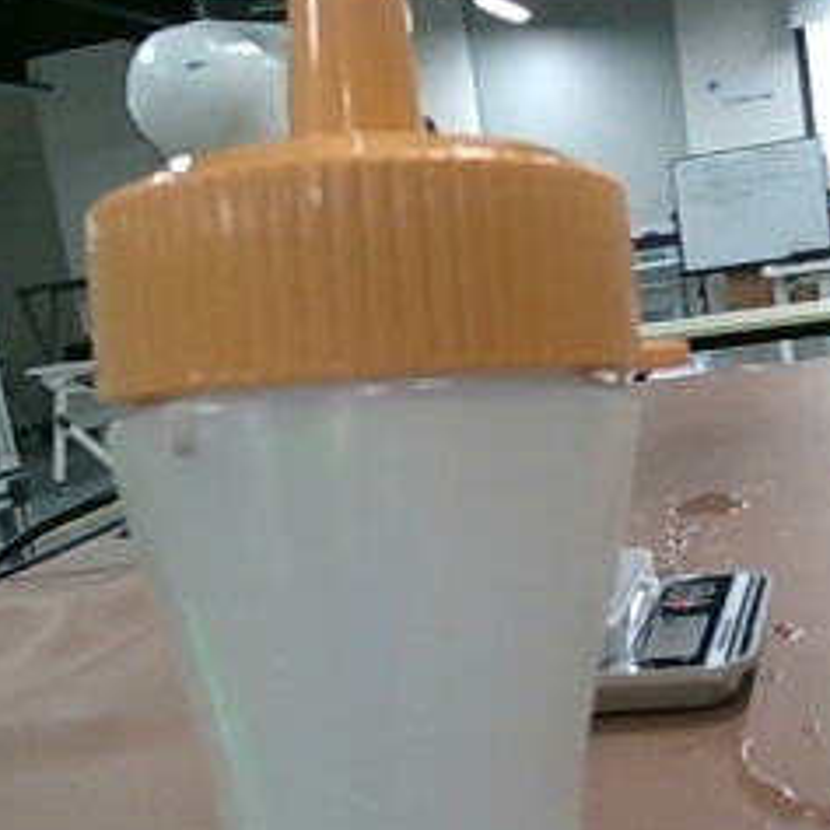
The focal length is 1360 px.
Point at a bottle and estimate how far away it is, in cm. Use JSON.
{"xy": [365, 337], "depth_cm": 8.6}
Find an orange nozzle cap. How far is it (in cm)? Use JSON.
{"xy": [358, 250], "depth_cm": 8.6}
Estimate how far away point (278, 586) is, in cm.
9.0
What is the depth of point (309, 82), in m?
0.10
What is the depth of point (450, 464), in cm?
8.9
